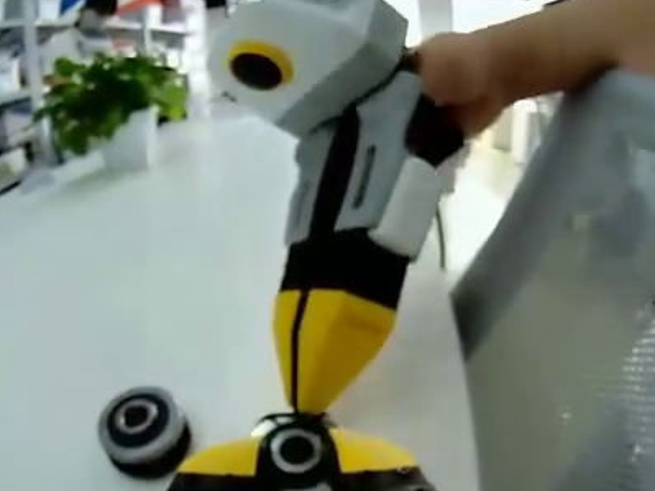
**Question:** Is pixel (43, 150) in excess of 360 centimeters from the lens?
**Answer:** no

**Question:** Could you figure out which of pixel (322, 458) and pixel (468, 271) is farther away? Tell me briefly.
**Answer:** Pixel (468, 271) is further away.

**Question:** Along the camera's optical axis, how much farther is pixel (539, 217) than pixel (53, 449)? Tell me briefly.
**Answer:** Something like 9.0 centimeters.

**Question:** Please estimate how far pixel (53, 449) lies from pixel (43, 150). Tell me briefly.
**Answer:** Around 287.8 centimeters.

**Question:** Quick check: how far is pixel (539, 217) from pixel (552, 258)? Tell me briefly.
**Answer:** Around 2.9 centimeters.

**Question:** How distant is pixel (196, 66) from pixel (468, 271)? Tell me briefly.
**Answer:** I get 464.9 centimeters.

